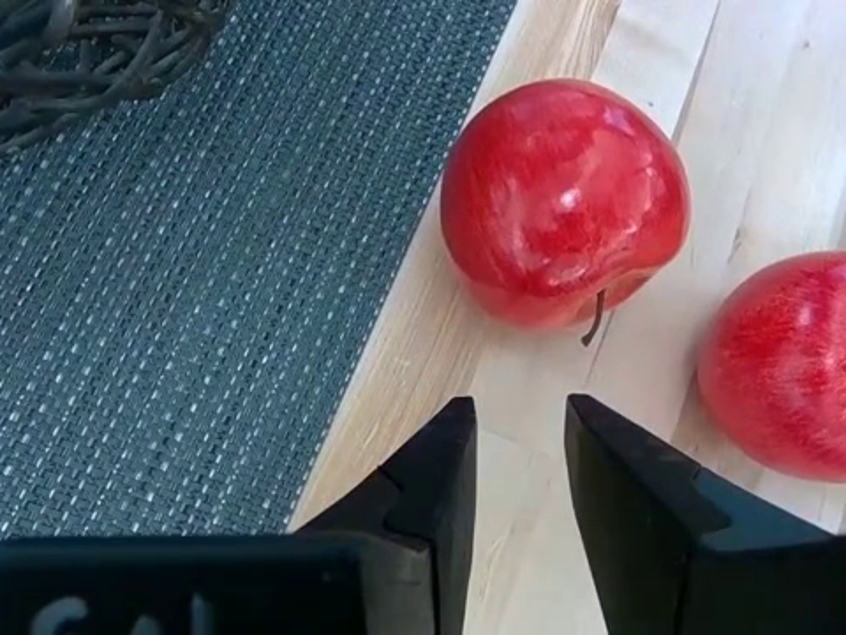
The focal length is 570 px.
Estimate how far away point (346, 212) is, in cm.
21.6
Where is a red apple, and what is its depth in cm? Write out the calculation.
Pixel: (832, 362)
Edges: (831, 253), (831, 480)
Size in pixels = 480 - 253 = 227 px
Actual size ≈ 7.7 cm
Distance = focal length · actual size / size in pixels = 570 · 7.7 / 227 = 19.3 cm
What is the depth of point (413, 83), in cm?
22.8
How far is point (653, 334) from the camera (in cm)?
23.9
